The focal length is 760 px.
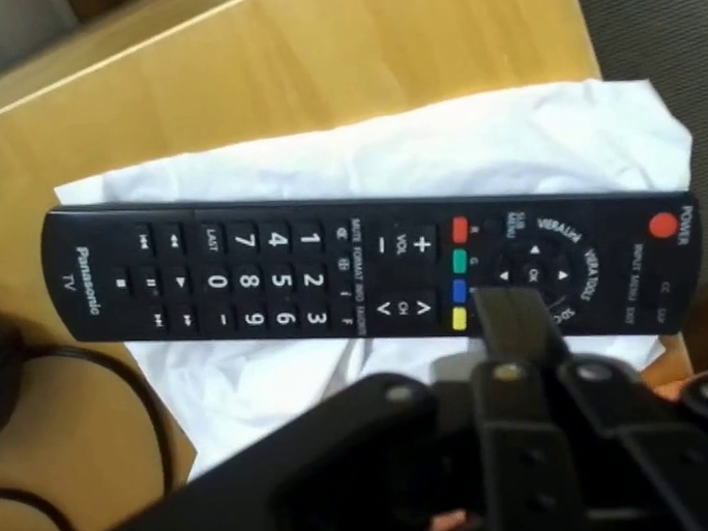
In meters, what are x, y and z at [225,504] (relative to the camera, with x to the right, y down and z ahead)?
(-0.016, 0.030, 0.095)

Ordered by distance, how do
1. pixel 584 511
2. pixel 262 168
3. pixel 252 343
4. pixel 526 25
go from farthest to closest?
pixel 252 343 > pixel 262 168 > pixel 526 25 > pixel 584 511

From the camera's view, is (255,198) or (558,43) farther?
(255,198)

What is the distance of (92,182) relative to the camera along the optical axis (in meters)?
0.267

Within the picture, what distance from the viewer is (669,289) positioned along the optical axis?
0.776 feet

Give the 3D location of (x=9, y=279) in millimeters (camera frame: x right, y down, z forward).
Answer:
(-129, 5, 285)

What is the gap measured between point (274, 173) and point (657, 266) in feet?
0.417

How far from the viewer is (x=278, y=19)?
0.237m

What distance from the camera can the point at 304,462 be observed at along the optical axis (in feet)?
0.337

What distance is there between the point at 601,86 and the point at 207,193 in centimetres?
13.4

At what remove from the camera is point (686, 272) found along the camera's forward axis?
0.768 feet

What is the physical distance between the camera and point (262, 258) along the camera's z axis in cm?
25.1

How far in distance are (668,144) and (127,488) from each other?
25.2cm

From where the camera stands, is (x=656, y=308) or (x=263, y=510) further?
(x=656, y=308)

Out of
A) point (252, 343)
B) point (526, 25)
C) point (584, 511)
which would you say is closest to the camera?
point (584, 511)

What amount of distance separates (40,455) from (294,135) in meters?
0.181

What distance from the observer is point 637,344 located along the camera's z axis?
9.98 inches

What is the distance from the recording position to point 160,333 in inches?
10.45

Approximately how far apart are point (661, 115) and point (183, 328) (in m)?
0.171

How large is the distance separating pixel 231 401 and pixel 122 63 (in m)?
0.127

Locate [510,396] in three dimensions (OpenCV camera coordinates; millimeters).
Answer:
(25, 21, 119)

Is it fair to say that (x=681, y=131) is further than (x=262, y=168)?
No

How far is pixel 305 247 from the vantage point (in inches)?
9.73
